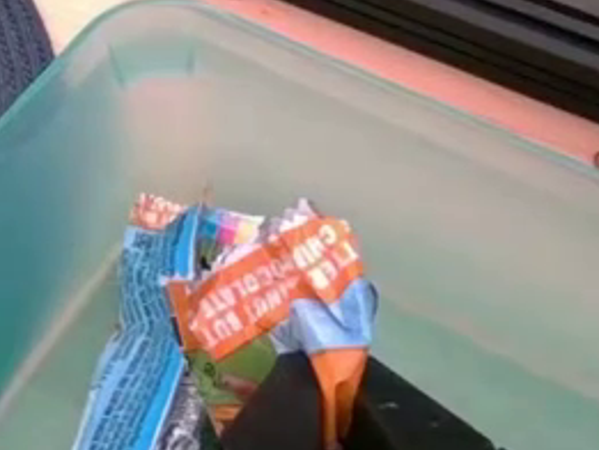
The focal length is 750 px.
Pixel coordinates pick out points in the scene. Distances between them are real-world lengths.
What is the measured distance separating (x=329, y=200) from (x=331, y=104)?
28 millimetres

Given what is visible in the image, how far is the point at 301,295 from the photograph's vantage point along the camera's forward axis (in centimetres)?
10.2

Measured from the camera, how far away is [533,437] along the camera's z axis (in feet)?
0.616

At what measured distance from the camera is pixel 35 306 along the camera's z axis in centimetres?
18.1

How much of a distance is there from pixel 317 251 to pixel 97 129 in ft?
0.299

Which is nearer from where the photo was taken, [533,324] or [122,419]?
[122,419]

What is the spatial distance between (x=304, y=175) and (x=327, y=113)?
2.1cm

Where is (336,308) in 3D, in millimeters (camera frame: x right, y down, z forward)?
(5, 11, 101)

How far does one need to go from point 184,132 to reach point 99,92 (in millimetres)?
29

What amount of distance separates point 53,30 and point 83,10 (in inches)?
0.55

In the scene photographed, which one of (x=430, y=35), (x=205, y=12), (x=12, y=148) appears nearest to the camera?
(x=12, y=148)

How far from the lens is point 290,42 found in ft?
0.551

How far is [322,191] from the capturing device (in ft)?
0.627

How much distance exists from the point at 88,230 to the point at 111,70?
0.044 m

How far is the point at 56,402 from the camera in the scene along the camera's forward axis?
0.590 feet

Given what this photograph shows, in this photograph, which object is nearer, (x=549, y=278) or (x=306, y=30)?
(x=549, y=278)

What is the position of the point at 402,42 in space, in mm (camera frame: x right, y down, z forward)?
(35, -62, 258)

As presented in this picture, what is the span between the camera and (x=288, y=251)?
0.105 meters

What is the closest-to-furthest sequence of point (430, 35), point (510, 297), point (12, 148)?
point (12, 148)
point (510, 297)
point (430, 35)

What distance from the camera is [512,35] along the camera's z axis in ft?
0.806

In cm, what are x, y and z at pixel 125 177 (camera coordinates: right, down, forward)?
(-4.6, -1.2, 19.5)

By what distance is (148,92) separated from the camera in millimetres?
182
